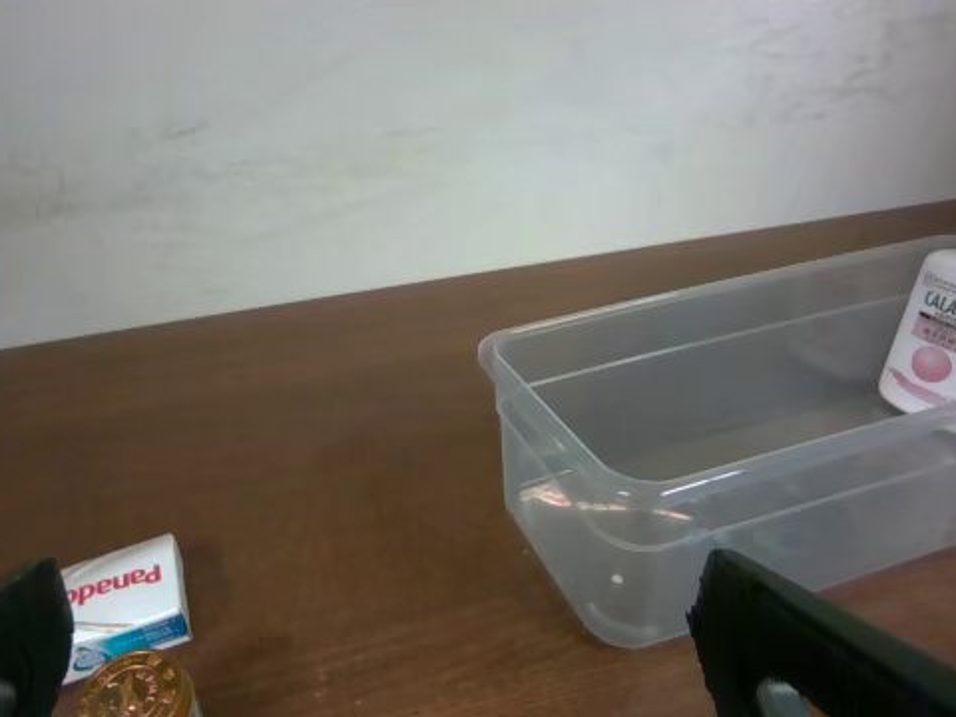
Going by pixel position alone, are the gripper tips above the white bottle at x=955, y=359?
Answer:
no
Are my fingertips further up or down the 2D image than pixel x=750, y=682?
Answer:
up
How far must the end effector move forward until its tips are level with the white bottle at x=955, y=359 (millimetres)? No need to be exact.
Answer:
258
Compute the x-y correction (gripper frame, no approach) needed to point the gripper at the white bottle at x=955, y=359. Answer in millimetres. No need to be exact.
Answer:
324 right, 88 down
